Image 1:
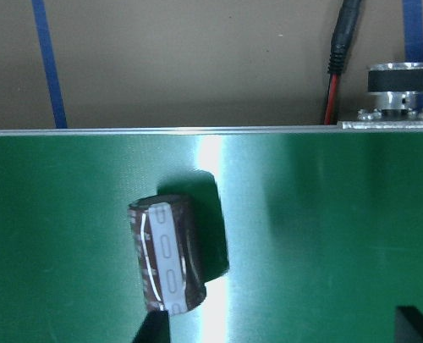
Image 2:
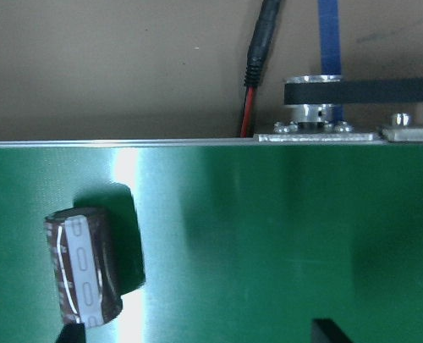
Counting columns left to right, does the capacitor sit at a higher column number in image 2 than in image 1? no
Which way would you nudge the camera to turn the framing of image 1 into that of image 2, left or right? right
